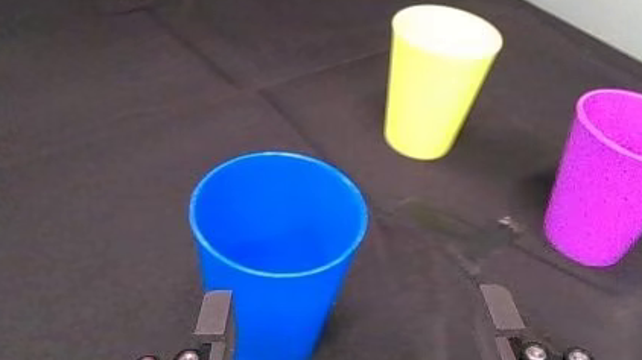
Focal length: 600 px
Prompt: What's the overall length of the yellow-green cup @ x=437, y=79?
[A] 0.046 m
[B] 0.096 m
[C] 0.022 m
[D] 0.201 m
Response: B

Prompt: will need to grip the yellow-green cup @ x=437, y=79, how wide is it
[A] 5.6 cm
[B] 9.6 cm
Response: A

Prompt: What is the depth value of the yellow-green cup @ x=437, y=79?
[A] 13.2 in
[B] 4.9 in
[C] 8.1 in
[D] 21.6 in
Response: A

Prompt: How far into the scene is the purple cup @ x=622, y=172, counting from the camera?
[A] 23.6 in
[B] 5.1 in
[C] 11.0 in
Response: C

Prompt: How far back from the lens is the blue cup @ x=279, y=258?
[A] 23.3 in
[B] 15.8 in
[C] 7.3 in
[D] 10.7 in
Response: D

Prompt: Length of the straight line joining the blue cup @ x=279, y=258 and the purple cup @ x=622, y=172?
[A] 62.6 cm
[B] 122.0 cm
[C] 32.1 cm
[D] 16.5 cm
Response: D

